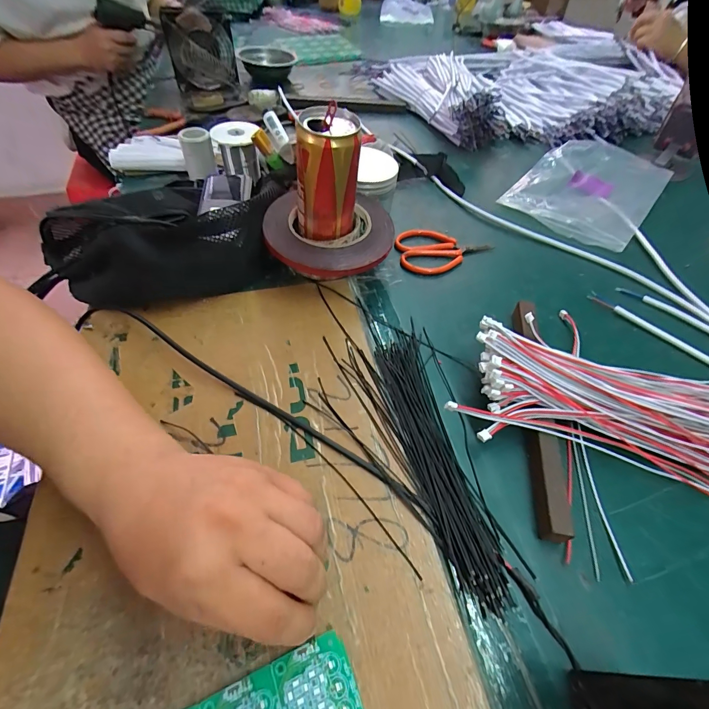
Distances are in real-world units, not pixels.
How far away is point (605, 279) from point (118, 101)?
1164 millimetres

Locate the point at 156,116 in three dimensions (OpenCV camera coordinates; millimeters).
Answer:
(-350, -421, 659)

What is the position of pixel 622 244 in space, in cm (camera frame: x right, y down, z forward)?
(33.3, -13.6, 46.4)

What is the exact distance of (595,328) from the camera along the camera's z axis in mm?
378

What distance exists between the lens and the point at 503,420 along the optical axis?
279 millimetres

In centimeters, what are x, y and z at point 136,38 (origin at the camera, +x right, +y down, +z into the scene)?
(-48.3, -70.1, 82.9)

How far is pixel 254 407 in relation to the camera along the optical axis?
0.308 meters

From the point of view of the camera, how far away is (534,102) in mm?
750

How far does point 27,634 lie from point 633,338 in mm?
521

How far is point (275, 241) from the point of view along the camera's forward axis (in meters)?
0.372

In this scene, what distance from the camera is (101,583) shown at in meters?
0.228

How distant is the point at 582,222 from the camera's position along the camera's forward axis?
0.486 m

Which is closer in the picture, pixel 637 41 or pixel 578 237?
pixel 578 237

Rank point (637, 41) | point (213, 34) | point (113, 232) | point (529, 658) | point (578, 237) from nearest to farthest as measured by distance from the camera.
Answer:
point (529, 658)
point (113, 232)
point (578, 237)
point (213, 34)
point (637, 41)

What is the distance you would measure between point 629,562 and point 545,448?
8.6 centimetres

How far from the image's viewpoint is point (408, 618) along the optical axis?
22.0 centimetres

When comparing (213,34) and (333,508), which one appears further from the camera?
(213,34)

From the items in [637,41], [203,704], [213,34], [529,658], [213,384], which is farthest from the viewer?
[637,41]

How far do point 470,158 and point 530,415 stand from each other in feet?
1.650

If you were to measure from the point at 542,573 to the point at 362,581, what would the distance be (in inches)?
4.63

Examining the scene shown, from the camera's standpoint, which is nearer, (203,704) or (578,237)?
(203,704)

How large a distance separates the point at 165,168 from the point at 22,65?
606mm

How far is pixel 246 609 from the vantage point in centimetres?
16.9
